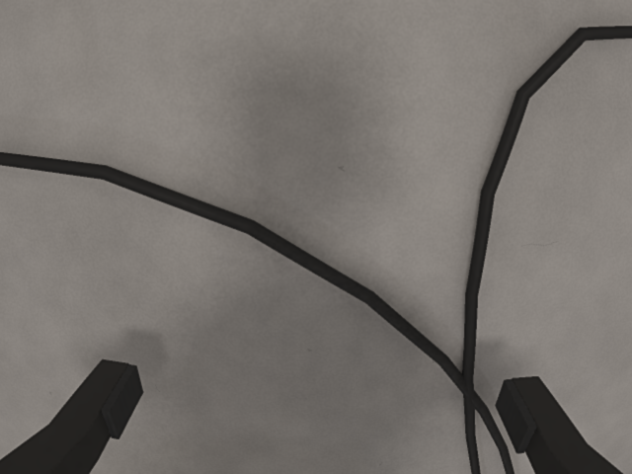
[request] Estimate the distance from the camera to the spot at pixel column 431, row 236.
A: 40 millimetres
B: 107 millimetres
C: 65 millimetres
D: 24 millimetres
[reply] B
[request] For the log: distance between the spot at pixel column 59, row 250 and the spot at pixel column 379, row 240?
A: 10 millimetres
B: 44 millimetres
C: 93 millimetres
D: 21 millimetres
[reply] C
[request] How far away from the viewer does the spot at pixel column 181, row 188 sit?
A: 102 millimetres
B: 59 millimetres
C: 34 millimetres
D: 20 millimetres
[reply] A
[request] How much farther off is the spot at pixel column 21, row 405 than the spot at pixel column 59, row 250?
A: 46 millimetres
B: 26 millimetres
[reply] B
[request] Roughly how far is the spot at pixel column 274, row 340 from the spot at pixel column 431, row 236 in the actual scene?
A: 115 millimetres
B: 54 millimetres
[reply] B
